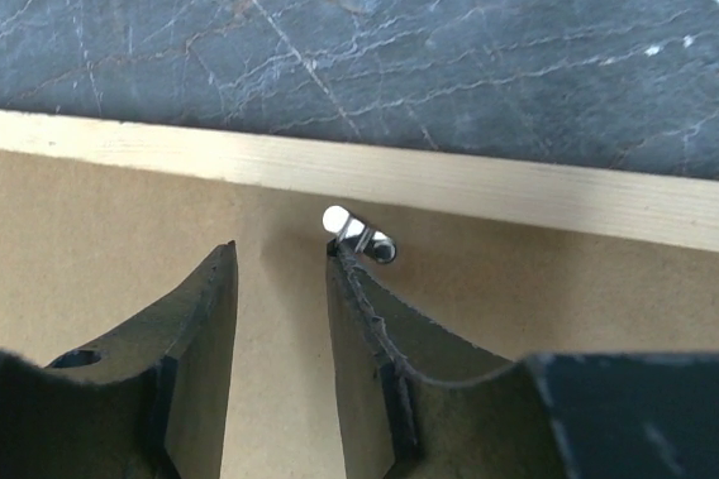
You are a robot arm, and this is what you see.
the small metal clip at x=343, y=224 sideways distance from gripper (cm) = 1.8 right
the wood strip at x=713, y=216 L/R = right
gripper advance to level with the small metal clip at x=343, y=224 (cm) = 1.1
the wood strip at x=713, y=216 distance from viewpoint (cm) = 12.1
